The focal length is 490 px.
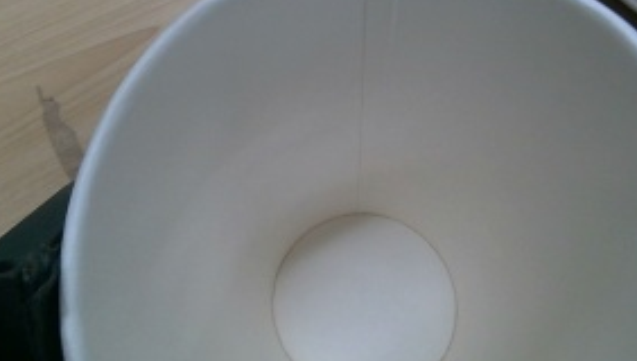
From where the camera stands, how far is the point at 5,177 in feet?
0.579

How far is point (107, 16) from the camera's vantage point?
0.663ft

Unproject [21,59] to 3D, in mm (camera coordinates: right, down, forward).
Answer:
(-120, -49, 193)

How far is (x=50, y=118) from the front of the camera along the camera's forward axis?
0.608 ft

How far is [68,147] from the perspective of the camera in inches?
7.14

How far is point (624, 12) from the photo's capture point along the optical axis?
0.199m

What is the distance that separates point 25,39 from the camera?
0.645 feet

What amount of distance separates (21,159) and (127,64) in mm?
54

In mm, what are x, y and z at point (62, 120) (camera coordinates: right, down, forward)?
(-99, -23, 185)

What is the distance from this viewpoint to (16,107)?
0.611 feet

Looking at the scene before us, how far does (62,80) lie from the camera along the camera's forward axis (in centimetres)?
19.1
